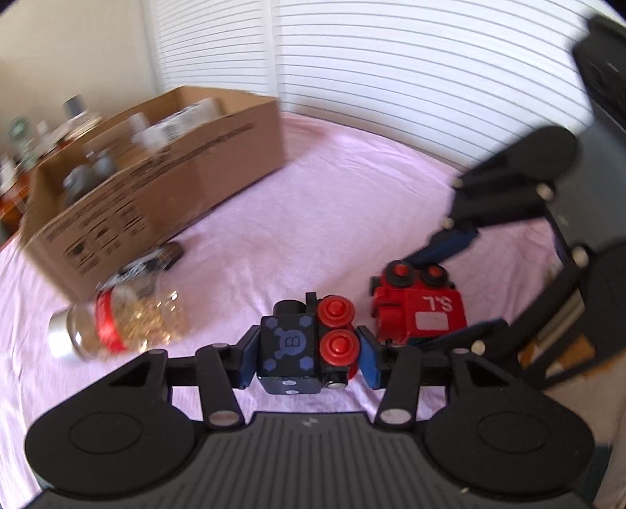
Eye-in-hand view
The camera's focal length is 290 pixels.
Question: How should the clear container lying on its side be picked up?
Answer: Grip it gently around its middle and keep its lid closed so the contents don't spill.

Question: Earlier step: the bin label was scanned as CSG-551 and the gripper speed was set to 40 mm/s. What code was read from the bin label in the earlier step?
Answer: CSG-551

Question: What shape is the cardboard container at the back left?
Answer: It is a rectangular box with an open top.

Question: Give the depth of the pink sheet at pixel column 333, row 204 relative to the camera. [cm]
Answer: 24.9 cm

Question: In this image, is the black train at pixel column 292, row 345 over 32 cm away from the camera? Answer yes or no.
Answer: no

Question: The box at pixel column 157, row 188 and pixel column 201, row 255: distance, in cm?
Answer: 6.3 cm

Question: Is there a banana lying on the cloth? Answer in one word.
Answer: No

